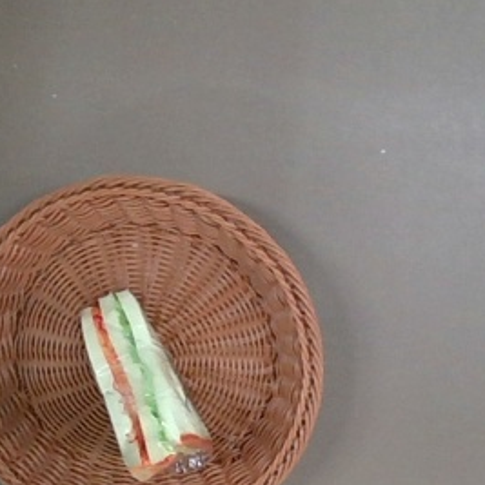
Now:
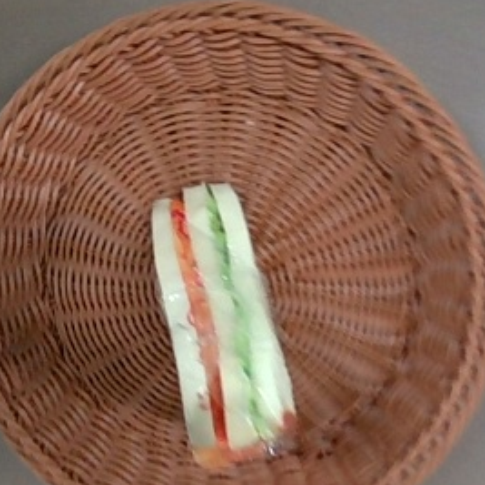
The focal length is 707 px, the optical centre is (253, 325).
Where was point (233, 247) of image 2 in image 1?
[136, 333]
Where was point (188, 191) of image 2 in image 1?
[101, 300]
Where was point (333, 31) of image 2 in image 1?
[170, 185]
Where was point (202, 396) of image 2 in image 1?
[129, 435]
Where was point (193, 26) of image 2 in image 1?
[80, 198]
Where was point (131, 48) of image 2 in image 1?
[44, 218]
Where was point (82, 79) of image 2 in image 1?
[16, 242]
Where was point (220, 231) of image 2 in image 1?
[126, 324]
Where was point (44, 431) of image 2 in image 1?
[37, 481]
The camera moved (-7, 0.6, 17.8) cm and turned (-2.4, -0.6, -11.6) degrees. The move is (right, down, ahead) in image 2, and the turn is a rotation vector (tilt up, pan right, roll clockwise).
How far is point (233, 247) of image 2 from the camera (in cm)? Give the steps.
Match in image 1: (136, 333)
Lens distortion: small
Corrected for the turn = (136, 333) rotated by (2.4, 0.6, 11.6) degrees = (147, 281)
Disparity in x = 147 − 233 = -86 px
Pixels from centre = 147 − 253 = -106 px
Depth = (focal length × move right − pixels from centre × move ahead) / disparity = (707 × (-7) − (-106) × 17.8) / (-86) = (-4949 − (-1886.8)) / (-86) = -3062.2 / (-86) = 35.6 cm
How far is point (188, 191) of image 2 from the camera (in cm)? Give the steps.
Match in image 1: (101, 300)
Lens distortion: small
Corrected for the turn = (101, 300) rotated by (2.4, 0.6, 11.6) degrees = (119, 241)
Disparity in x = 119 − 188 = -69 px
Pixels from centre = 119 − 253 = -134 px
Depth = (focal length × move right − pixels from centre × move ahead) / disparity = (707 × (-7) − (-134) × 17.8) / (-69) = (-4949 − (-2385.2)) / (-69) = -2563.8 / (-69) = 37.2 cm
